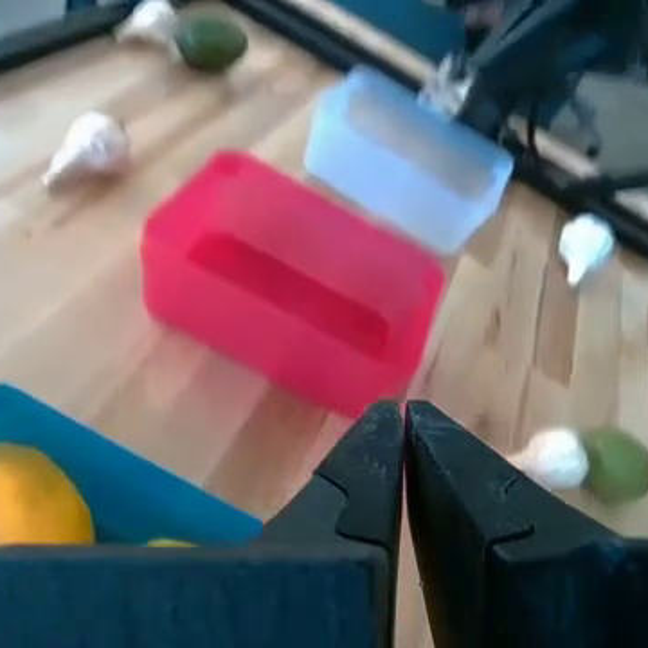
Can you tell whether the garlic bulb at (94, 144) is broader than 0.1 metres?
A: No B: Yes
A
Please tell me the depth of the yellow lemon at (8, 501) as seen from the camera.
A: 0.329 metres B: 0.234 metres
B
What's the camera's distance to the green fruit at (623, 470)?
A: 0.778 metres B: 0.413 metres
B
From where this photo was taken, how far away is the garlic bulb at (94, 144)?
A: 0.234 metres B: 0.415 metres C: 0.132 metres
B
